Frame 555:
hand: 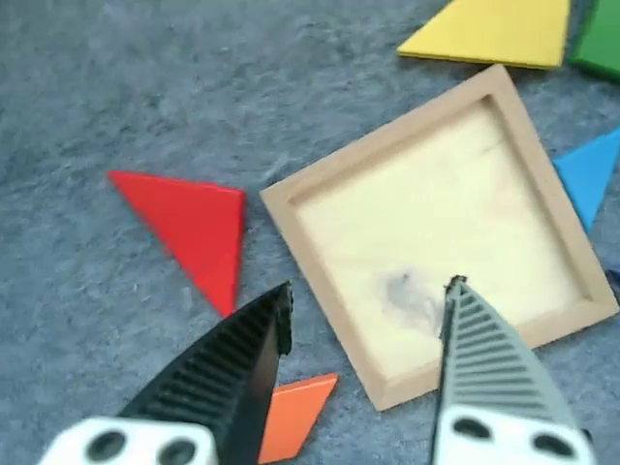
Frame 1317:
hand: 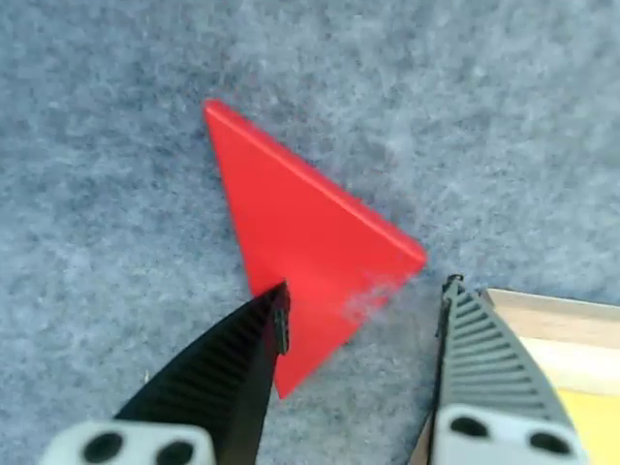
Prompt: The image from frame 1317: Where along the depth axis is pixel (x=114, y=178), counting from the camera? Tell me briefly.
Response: Pixel (x=114, y=178) has a depth from the camera of 106 millimeters.

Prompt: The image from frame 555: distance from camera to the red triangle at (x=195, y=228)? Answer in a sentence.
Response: The red triangle at (x=195, y=228) appears at a camera distance of 210 millimeters.

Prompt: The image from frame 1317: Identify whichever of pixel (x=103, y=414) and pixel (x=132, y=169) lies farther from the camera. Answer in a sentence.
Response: Seen from the camera, of pixel (x=103, y=414) and pixel (x=132, y=169) the further one is pixel (x=103, y=414).

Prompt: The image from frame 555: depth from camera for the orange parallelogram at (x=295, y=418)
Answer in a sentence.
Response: The picture puts the orange parallelogram at (x=295, y=418) at a depth of 219 millimeters.

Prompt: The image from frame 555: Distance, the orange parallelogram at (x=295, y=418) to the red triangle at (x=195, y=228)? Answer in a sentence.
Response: The distance from the orange parallelogram at (x=295, y=418) to the red triangle at (x=195, y=228) is 106 millimeters.

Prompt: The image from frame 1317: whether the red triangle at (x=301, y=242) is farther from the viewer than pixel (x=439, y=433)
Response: Yes

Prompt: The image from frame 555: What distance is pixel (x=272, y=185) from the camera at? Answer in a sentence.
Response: From where the picture was taken, pixel (x=272, y=185) is about 212 millimeters away.

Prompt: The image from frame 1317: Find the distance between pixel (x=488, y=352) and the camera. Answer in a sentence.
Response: The distance from the camera to pixel (x=488, y=352) comes out to 93 millimeters.

